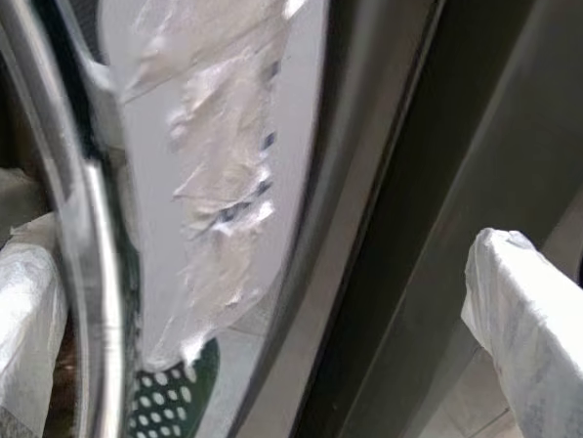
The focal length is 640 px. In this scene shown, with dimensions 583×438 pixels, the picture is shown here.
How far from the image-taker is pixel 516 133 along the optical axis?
0.900ft

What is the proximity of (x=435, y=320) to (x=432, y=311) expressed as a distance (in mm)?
11

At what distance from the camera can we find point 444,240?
31.1 cm

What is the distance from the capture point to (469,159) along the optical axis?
0.27 m

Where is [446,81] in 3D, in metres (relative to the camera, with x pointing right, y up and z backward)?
(0.056, 0.051, -0.247)

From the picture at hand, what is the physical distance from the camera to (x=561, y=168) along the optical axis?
12.03 inches

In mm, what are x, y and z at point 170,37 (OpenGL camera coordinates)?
(-19, 28, -98)

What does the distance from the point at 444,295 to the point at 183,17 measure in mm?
279

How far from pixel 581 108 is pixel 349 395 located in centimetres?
21.3

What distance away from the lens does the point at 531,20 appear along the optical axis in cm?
23.4

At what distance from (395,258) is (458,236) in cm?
3.1

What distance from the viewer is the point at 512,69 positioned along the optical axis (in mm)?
247

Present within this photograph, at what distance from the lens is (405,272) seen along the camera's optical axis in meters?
0.32

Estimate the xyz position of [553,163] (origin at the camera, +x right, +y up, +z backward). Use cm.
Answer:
(11.5, 2.4, -30.0)

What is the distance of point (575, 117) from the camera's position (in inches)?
11.12

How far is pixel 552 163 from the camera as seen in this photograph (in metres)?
0.30
